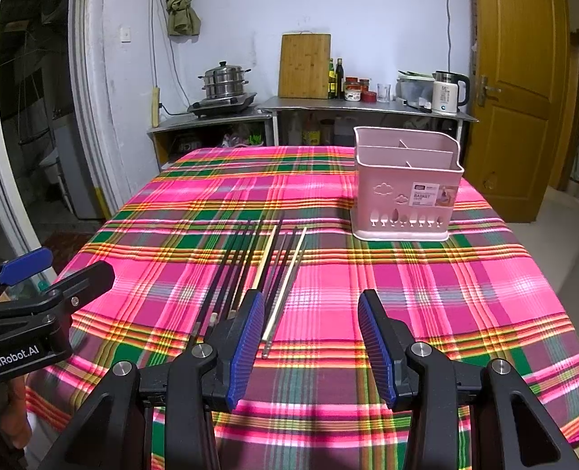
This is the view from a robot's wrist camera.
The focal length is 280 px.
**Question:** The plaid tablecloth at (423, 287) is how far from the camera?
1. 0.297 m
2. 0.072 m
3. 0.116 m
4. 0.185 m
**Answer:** 1. 0.297 m

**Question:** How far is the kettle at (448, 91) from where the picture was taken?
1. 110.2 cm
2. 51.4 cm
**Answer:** 1. 110.2 cm

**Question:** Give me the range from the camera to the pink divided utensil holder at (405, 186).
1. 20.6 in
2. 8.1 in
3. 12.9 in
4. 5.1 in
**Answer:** 3. 12.9 in

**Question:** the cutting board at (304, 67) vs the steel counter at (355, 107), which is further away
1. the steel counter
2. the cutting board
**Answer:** 2. the cutting board

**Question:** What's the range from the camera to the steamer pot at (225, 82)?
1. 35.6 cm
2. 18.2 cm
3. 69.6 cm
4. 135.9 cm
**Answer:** 4. 135.9 cm

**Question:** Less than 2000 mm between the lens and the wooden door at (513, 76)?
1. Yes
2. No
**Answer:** 1. Yes

